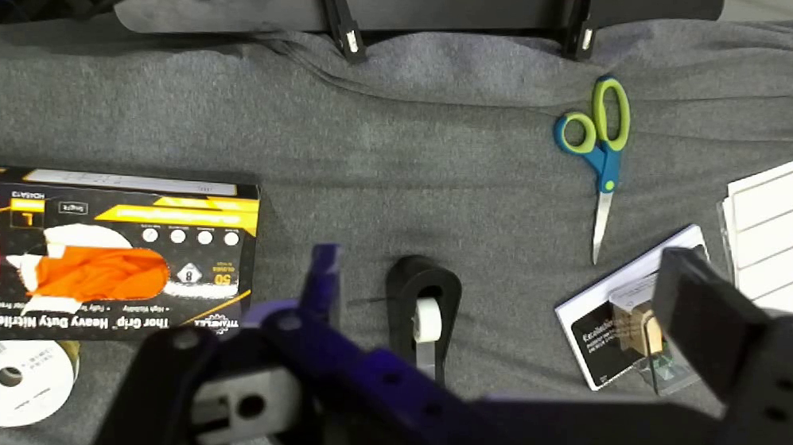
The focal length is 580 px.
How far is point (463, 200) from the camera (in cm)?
60.3
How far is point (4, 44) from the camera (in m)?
0.48
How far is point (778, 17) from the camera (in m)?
0.68
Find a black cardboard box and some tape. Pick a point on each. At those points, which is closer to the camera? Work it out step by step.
Black cardboard box: pixel (75, 255), depth ≈ 46.0 cm
Tape: pixel (8, 378), depth ≈ 50.9 cm
Depths: 46.0 < 50.9
Answer: black cardboard box
